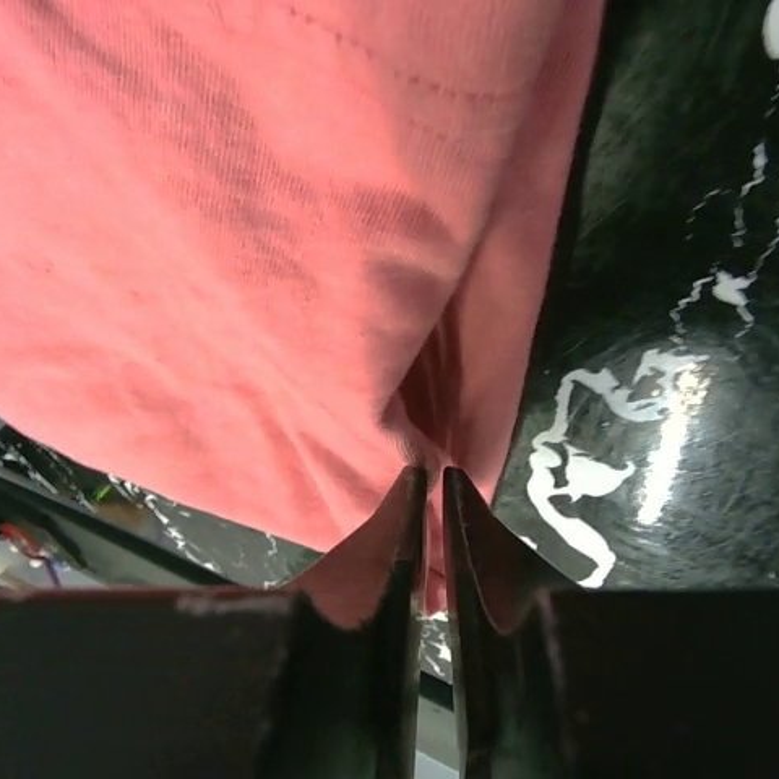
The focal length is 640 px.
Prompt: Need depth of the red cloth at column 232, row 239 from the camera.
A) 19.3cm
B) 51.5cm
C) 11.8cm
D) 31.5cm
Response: C

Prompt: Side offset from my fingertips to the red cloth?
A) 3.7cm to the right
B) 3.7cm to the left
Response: B

